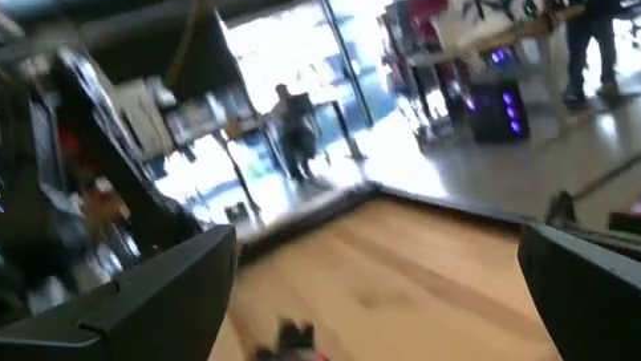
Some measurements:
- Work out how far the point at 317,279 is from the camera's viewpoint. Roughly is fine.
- 58cm
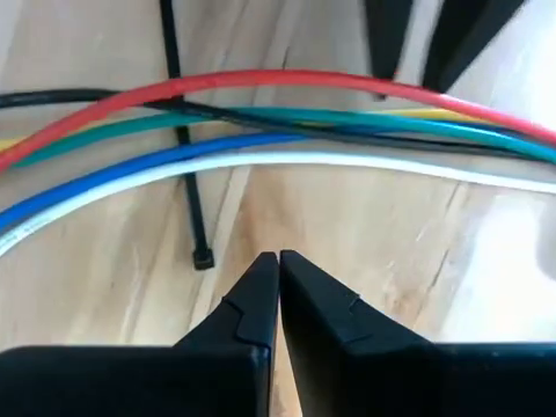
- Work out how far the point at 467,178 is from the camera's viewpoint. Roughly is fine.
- 14cm
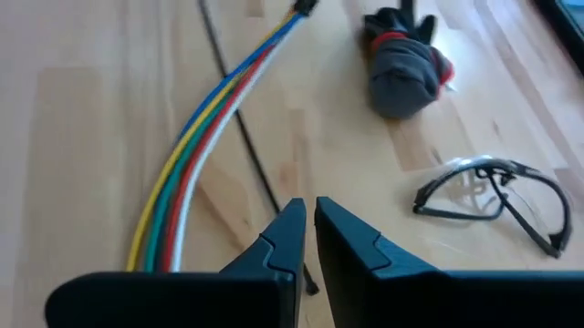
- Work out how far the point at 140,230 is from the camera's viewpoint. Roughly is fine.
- 17cm
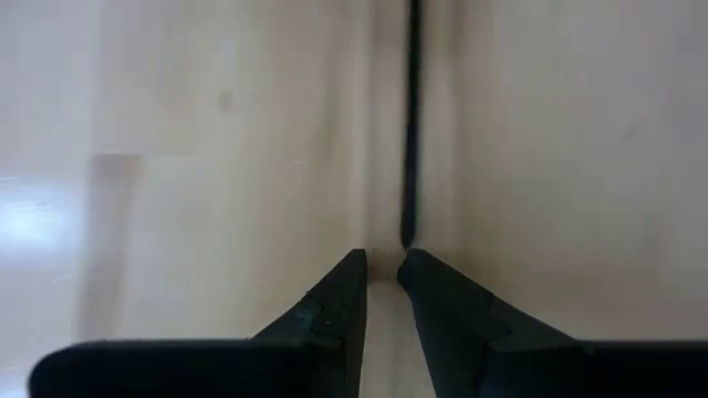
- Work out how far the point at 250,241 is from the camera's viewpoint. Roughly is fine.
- 11cm
